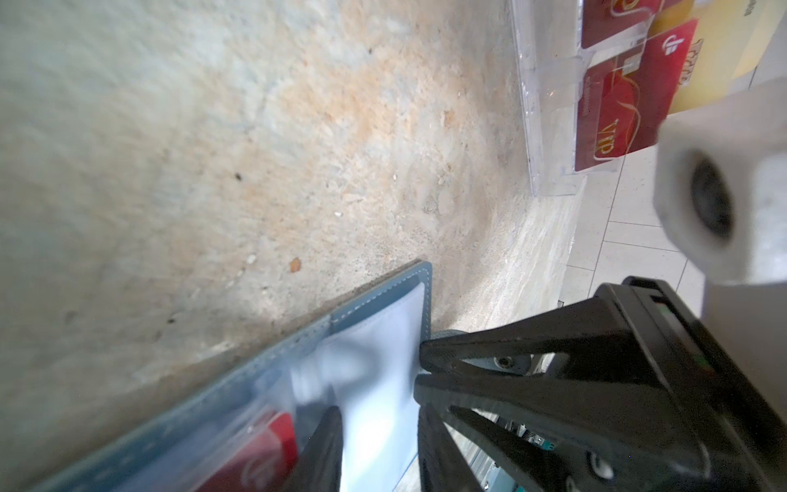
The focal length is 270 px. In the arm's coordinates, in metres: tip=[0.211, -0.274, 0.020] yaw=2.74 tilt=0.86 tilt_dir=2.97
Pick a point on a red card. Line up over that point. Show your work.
Red card: at (273, 447)
Where the gripper would land: (354, 404)
Offset right in the image: about -0.033 m
Offset up in the image: about 0.013 m (measured parallel to the ground, though from here the point appears below the landing spot)
Image right, in the arm's axes = (cos(yaw), sin(yaw)) = (cos(2.74), sin(2.74)) = (-0.920, 0.391)
Image up, in the arm's axes = (-sin(yaw), cos(yaw)) = (-0.391, -0.920)
Move = offset right * image right + offset up * image up = -0.033 * (-0.920, 0.391) + 0.013 * (-0.391, -0.920) = (0.025, -0.025) m
New position = tip + move = (0.211, -0.274) + (0.025, -0.025) = (0.236, -0.299) m
Distance to move = sqrt(0.025^2 + (-0.025)^2) = 0.035 m
Lined up already (within 0.02 m)? 0.035 >= 0.02, so no
